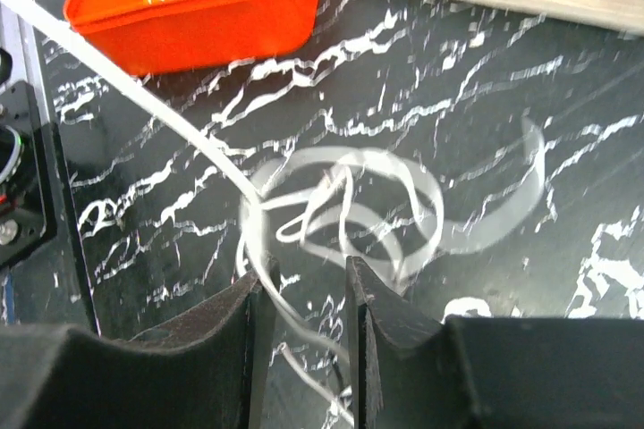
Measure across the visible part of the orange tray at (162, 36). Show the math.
Actual size ≈ 17.2 cm
Edges: (85, 37), (308, 37)
Apparent size = 308 − 85 = 223 px
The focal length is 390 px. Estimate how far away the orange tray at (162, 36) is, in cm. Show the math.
Distance from the camera = focal length × actual size / apparent size = 390 × 17.2 / 223 = 30.1 cm
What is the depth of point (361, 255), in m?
0.213
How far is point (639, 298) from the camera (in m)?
0.165
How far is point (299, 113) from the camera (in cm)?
26.1
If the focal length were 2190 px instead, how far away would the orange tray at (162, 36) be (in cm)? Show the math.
Distance from the camera = focal length × actual size / apparent size = 2190 × 17.2 / 223 = 168.9 cm
